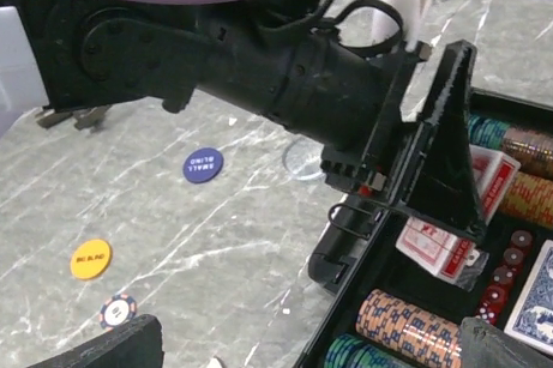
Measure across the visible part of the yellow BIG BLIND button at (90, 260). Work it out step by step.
Actual span ≈ 4.9 cm
Endpoints: (74, 276), (107, 244)
Apparent span = √((107 − 74)² + (276 − 244)²) = 46 px
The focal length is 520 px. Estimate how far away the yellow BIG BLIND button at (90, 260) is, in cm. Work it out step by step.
Distance from the camera = focal length × actual span ÷ apparent span = 520 × 4.9 ÷ 46 = 55.4 cm
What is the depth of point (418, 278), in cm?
45.9
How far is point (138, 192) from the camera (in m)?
0.600
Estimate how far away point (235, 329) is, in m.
0.491
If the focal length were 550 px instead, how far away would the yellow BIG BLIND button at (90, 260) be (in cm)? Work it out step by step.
Distance from the camera = focal length × actual span ÷ apparent span = 550 × 4.9 ÷ 46 = 58.6 cm
